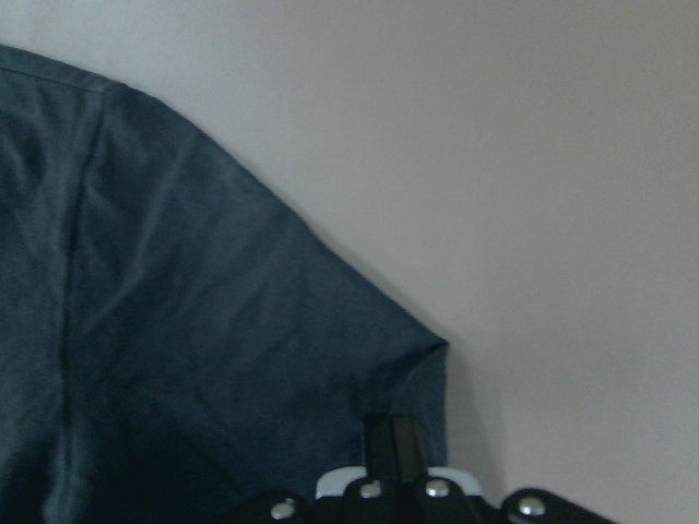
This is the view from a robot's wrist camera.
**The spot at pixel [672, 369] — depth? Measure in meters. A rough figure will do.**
~0.17 m.

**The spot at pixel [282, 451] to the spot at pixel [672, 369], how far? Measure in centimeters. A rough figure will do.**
~14 cm.

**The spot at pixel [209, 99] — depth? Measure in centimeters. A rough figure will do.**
~24 cm.

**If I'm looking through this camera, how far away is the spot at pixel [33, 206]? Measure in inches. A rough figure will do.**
~9 in.

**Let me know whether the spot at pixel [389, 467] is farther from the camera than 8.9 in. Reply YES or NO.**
NO.

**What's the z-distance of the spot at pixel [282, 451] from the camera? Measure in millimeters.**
~186 mm.

